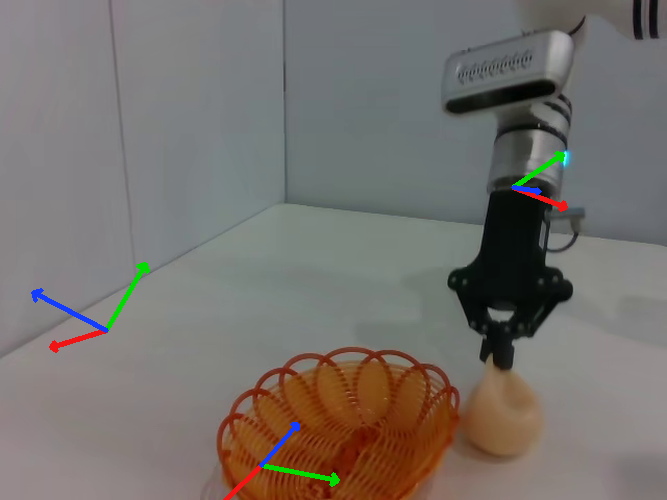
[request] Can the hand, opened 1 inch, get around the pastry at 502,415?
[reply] Nope
